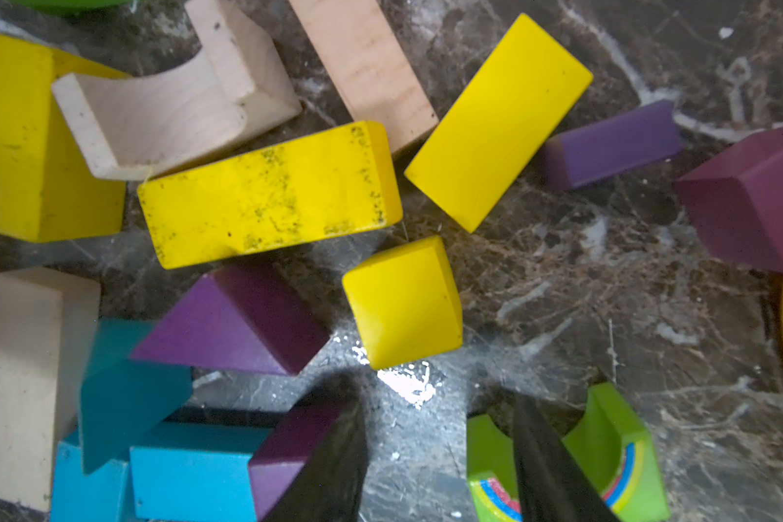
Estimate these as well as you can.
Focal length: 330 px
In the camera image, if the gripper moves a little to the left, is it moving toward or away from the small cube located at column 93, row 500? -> toward
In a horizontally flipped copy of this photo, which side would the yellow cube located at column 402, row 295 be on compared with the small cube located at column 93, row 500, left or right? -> left
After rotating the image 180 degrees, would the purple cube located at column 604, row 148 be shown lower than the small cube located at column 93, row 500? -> yes
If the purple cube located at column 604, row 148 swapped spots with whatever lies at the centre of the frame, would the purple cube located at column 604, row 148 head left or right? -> left
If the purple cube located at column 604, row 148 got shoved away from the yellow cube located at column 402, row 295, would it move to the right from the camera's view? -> yes
